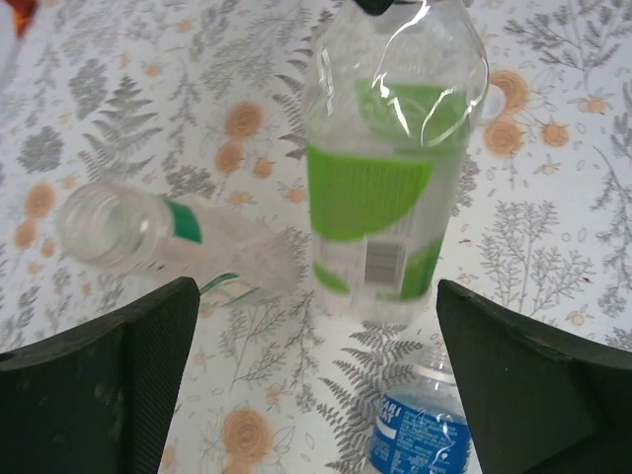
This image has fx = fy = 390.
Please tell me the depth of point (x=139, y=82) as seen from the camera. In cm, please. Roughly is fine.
42 cm
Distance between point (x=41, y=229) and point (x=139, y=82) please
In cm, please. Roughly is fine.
19 cm
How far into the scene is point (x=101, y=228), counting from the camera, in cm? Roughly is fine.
16 cm
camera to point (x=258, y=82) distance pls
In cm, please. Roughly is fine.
39 cm
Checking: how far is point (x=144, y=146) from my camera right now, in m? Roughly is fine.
0.41 m
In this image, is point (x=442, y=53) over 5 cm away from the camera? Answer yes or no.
Yes
